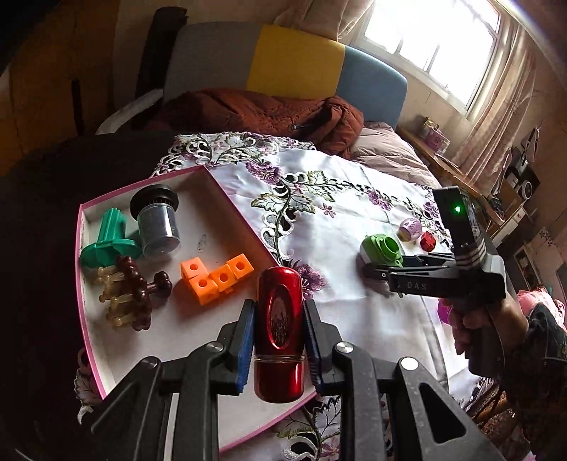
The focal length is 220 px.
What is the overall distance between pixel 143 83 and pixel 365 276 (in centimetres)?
117.9

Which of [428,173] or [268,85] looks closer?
[428,173]

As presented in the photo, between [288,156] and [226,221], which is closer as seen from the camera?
[226,221]

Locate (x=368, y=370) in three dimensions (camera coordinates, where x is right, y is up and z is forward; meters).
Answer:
(0.030, -0.042, 0.061)

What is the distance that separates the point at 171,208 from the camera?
0.677 ft

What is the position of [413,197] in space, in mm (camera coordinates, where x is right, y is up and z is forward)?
(348, 130, 475)

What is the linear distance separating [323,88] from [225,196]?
841mm

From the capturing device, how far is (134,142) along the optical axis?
346mm

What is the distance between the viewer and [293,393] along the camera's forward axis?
0.285 ft

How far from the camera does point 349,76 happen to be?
2.335ft

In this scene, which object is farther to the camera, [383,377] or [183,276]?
[183,276]

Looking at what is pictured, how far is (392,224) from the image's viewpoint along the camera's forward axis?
364 millimetres

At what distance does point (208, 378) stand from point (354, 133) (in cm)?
78.8

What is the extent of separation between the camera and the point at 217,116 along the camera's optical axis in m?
0.557

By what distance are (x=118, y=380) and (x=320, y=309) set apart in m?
0.211

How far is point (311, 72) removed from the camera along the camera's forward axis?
0.696m

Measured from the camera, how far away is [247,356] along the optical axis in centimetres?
8.0

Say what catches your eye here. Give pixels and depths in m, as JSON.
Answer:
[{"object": "pink tray", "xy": [106, 199], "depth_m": 0.213}, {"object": "red metal tube", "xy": [279, 332], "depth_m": 0.098}]
